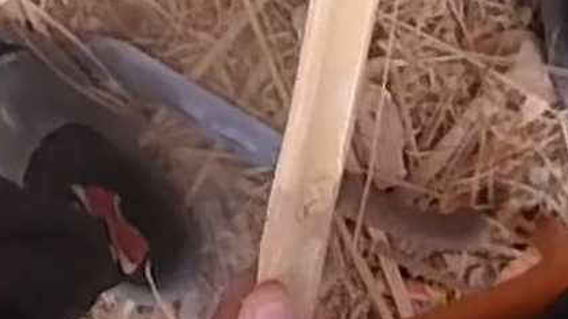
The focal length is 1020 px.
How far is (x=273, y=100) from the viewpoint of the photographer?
93.0 centimetres

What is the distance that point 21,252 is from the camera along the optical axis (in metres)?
0.653

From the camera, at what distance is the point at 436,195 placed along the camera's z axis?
0.926 metres

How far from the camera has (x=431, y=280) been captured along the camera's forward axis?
3.065ft

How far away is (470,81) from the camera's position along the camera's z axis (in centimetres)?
93.1

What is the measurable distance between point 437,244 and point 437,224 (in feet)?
0.064

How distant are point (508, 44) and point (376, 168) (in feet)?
0.515

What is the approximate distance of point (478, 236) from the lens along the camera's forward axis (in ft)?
2.998

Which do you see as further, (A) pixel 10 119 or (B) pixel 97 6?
(B) pixel 97 6

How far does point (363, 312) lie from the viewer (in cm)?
94.3

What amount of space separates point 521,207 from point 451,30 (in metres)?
0.172

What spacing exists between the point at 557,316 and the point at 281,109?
425mm

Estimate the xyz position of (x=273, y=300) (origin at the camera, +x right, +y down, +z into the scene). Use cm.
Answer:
(-0.4, 4.9, 35.4)

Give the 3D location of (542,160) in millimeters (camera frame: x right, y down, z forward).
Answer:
(236, 1, 934)

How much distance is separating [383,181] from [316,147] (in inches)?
22.66

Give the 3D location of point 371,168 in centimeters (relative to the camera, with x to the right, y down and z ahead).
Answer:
(7.7, 0.8, 90.7)

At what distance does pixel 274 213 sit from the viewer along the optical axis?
348 mm

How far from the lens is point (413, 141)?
93.1cm

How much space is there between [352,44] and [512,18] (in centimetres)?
59.7
